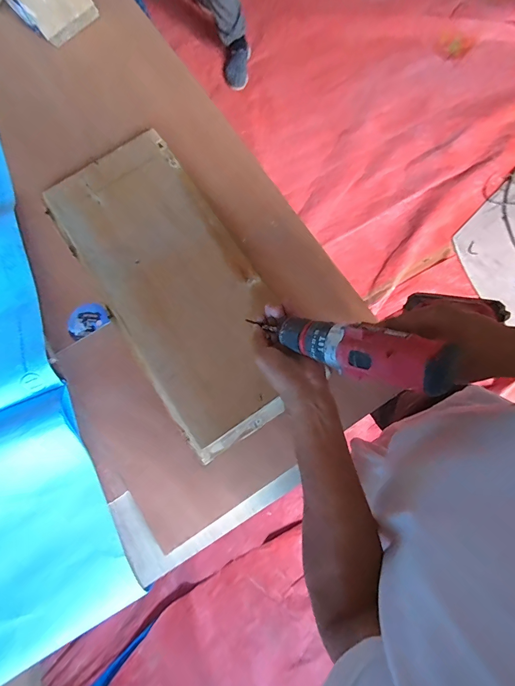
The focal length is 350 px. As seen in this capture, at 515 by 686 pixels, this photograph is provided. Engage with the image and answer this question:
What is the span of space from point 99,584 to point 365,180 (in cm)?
170.1

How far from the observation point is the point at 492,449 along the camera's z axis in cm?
26.1

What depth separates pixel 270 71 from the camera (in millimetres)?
1538

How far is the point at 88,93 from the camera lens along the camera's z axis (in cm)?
66.0

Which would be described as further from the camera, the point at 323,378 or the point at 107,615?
the point at 107,615

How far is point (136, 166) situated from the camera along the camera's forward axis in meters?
0.616

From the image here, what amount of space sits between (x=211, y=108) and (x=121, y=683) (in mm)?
1695

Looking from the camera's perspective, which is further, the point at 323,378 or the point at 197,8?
the point at 197,8

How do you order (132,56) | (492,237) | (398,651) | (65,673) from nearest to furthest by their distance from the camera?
(398,651)
(132,56)
(65,673)
(492,237)

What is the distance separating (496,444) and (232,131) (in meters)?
0.647

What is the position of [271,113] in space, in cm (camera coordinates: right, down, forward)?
(6.2, -103.7, 155.9)

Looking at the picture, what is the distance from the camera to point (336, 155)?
1.580m

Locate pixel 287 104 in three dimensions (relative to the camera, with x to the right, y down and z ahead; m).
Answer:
(0.137, -1.079, 1.562)

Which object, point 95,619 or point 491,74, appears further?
point 491,74

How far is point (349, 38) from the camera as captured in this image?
61.43 inches

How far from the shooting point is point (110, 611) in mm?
562

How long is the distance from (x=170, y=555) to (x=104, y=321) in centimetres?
38.1

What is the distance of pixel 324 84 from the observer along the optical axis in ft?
5.124

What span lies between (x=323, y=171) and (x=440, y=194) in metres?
0.511

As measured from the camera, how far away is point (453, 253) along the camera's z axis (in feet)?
4.490

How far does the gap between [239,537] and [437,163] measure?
1.718m

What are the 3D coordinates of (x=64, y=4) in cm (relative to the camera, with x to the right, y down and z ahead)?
(-37.3, -65.3, 66.6)

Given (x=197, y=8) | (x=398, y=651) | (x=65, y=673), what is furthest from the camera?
(x=197, y=8)
